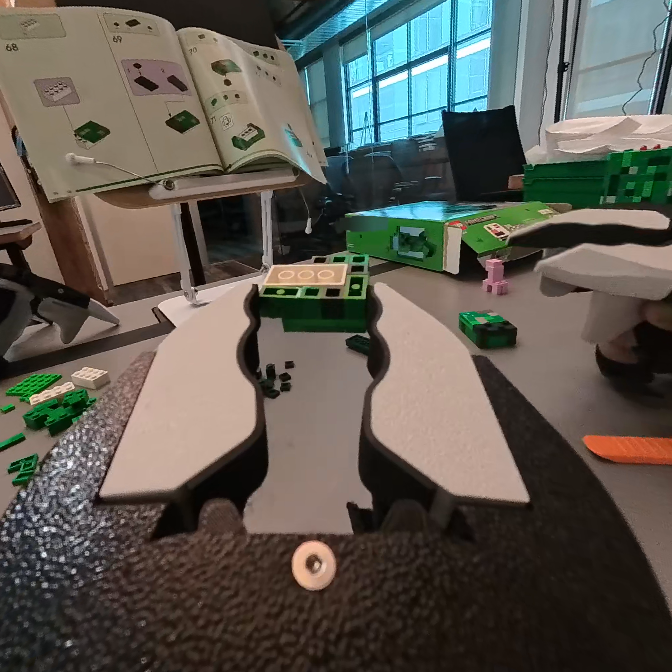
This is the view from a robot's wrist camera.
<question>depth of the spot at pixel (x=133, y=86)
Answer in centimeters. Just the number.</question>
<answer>35.0</answer>
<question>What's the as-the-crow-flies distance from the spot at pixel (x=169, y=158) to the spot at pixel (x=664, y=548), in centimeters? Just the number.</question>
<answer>47.2</answer>
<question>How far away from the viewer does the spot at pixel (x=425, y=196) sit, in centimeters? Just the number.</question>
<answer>374.9</answer>
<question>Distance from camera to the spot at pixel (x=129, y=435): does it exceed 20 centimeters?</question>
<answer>nope</answer>
